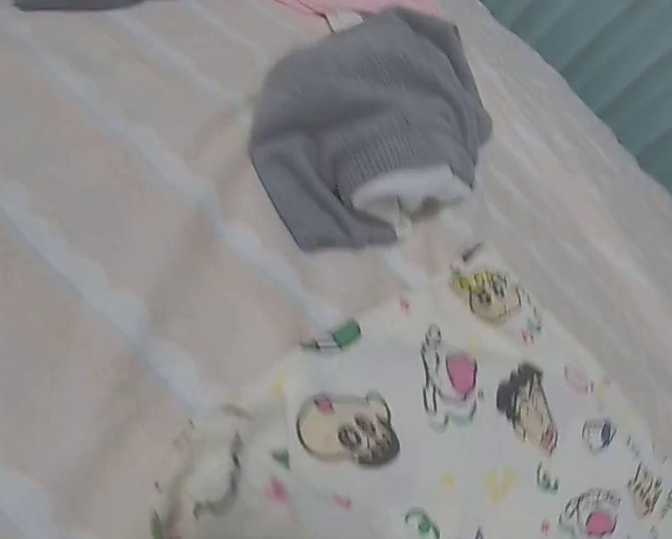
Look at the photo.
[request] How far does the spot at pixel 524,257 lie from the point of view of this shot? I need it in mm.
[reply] 369 millimetres
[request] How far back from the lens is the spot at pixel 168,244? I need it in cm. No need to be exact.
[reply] 21 centimetres
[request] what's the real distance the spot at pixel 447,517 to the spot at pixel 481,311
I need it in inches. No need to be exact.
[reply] 5 inches
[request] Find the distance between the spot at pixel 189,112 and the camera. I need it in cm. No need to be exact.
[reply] 28 centimetres
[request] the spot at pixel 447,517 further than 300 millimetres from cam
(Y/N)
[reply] N
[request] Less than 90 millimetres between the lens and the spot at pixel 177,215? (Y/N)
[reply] N
